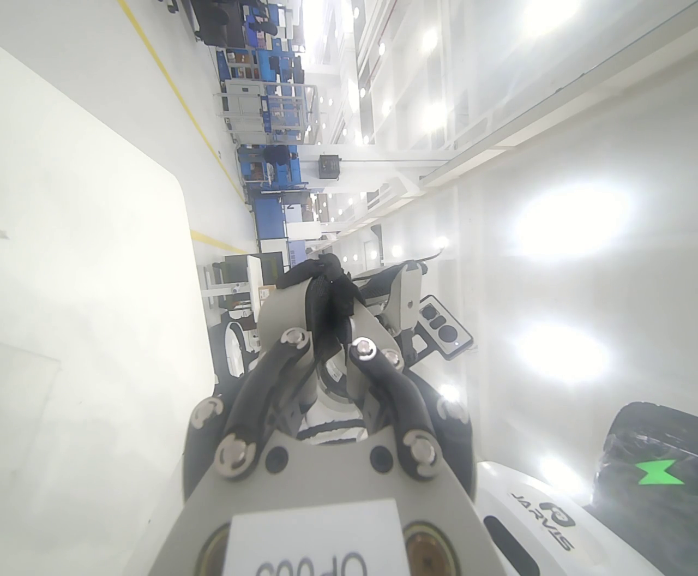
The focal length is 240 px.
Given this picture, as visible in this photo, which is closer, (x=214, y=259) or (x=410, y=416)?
(x=410, y=416)

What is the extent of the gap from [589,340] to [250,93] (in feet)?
21.495

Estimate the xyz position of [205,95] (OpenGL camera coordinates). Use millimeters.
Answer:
(-1971, 2879, -3680)

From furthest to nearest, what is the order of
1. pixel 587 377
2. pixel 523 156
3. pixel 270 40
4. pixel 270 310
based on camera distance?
pixel 270 40
pixel 523 156
pixel 587 377
pixel 270 310

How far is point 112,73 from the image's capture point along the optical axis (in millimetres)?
1416

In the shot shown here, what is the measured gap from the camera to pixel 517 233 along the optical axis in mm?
3025

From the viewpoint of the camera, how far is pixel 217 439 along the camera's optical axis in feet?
0.254

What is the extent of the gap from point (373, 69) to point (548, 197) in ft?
17.099

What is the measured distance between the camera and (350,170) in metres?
5.165

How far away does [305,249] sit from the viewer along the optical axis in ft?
22.835

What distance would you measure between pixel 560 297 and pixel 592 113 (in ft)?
5.857

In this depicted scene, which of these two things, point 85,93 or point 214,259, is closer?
point 85,93

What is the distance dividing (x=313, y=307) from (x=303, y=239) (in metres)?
6.833

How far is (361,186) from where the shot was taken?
5.355 metres

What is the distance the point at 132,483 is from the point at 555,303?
371.8cm

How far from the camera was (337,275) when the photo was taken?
14.8 cm

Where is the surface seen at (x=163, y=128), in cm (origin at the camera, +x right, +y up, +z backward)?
(-144.9, 132.6, -204.6)

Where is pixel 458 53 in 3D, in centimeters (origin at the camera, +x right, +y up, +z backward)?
(191.0, 361.5, -378.5)

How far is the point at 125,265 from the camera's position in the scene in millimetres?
341

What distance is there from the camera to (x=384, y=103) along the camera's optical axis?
5671mm

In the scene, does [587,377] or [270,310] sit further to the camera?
[587,377]

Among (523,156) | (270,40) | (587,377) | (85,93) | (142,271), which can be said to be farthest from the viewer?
(270,40)

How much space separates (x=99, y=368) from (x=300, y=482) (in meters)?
0.336
